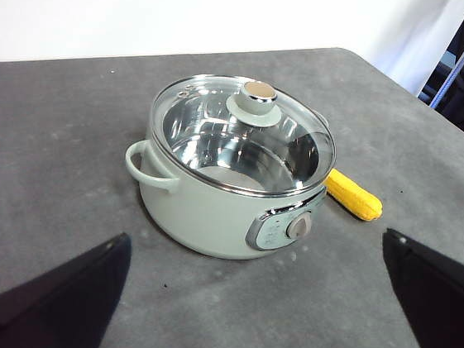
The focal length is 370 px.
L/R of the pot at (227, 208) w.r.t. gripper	Left
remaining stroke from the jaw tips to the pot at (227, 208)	25 cm
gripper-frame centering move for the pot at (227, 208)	Left 3 cm, down 11 cm
